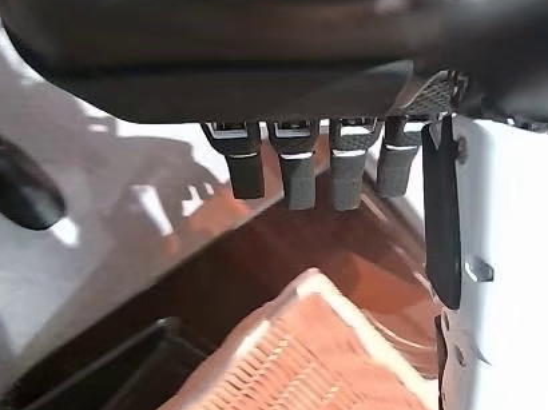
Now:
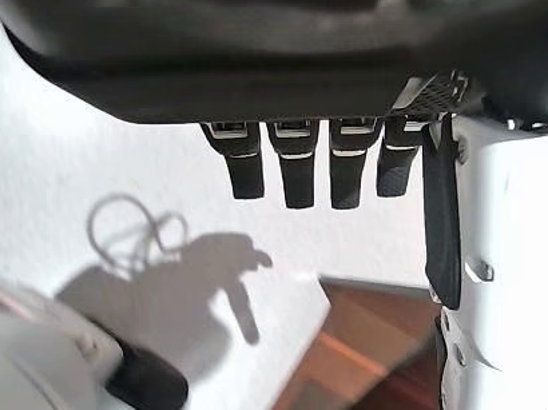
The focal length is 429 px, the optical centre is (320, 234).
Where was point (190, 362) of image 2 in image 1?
[60, 179]
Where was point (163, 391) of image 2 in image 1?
[20, 197]
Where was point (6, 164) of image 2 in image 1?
out of view
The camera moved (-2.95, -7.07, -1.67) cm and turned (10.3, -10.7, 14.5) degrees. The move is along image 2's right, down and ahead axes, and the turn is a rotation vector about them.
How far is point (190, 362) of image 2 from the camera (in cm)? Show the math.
Match in image 1: (60, 179)
Lens distortion: small
Without the rotation = (60, 179) rotated by (-10.3, 10.7, -14.5) degrees = (162, 309)
Parallax in y = 309 − 362 = -53 px
Pixels from centre = 309 − 234 = 75 px
Depth = (focal length × move down − pixels from centre × move ahead) ÷ parallax = (429 × (-7.07) − 75 × (-1.67)) ÷ (-53) = (-3033.03 − (-125.25)) ÷ (-53) = -2907.78 ÷ (-53) = 54.9 cm
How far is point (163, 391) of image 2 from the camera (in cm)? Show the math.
Match in image 1: (20, 197)
Lens distortion: small
Without the rotation = (20, 197) rotated by (-10.3, 10.7, -14.5) degrees = (132, 334)
Parallax in y = 334 − 391 = -57 px
Pixels from centre = 334 − 234 = 100 px
Depth = (focal length × move down − pixels from centre × move ahead) ÷ parallax = (429 × (-7.07) − 100 × (-1.67)) ÷ (-57) = (-3033.03 − (-167)) ÷ (-57) = -2866.03 ÷ (-57) = 50.3 cm
